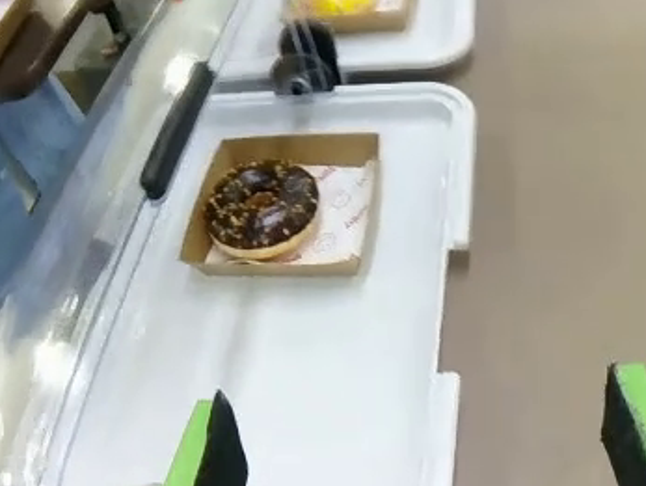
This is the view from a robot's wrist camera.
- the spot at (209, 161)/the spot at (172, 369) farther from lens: the spot at (209, 161)
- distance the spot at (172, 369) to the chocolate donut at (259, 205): 14 cm
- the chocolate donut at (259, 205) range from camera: 52 cm
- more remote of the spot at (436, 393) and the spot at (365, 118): the spot at (365, 118)
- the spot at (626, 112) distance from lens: 55 cm
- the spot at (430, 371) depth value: 42 cm
